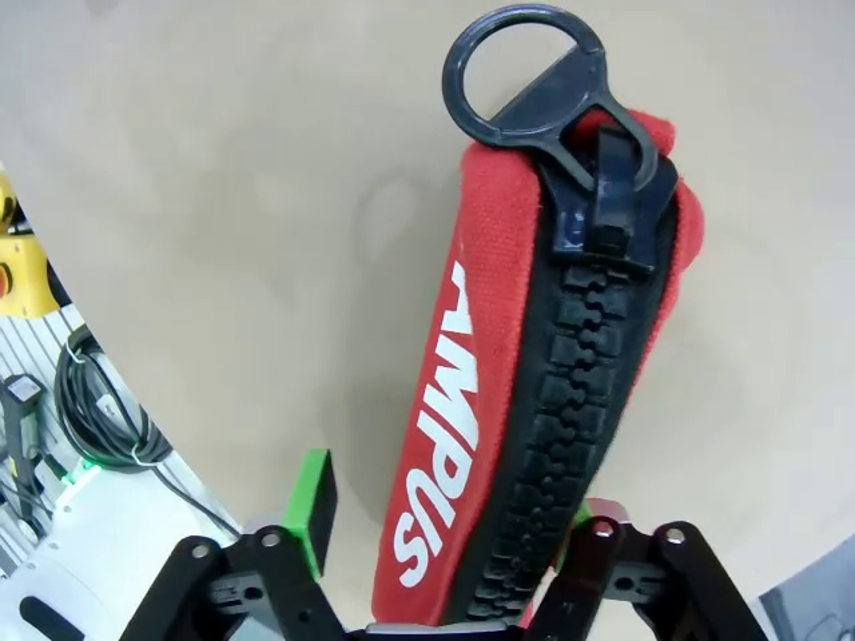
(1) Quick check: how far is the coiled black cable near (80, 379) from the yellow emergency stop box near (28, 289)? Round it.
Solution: ~11 centimeters.
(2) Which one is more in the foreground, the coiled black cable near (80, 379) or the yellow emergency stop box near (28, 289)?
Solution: The yellow emergency stop box.
